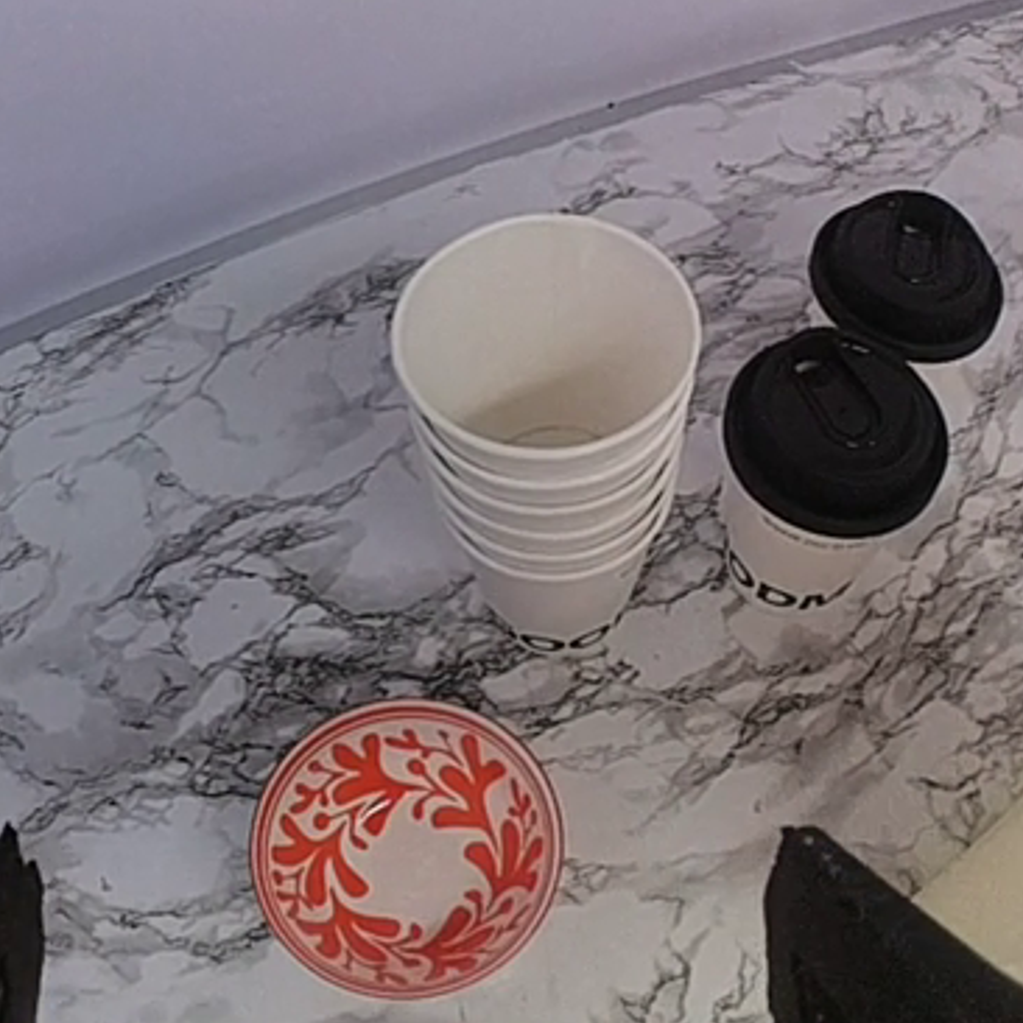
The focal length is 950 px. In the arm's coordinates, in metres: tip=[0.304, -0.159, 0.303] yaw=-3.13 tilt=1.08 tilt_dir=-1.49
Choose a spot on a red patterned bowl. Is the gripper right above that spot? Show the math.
Red patterned bowl: pixel (406, 842)
Where the gripper would land: (508, 981)
Error right in the picture ~ -0.038 m
Error up in the picture ~ 0.059 m
Picture right, in the arm's axes = (cos(yaw), sin(yaw)) = (cos(-3.13), sin(-3.13)) = (-1.000, -0.012)
Picture up, in the arm's axes = (-sin(yaw), cos(yaw)) = (0.012, -1.000)
Move = error right * picture right + error up * picture up = -0.038 * (-1.000, -0.012) + 0.059 * (0.012, -1.000) = (0.039, -0.059) m
Goal = tip + move = (0.304, -0.159) + (0.039, -0.059) = (0.343, -0.218) m
Distance to move = sqrt(0.039**2 + (-0.059)**2) = 0.071 m
Lined up (within 0.02 m)? 0.071 >= 0.02, so no
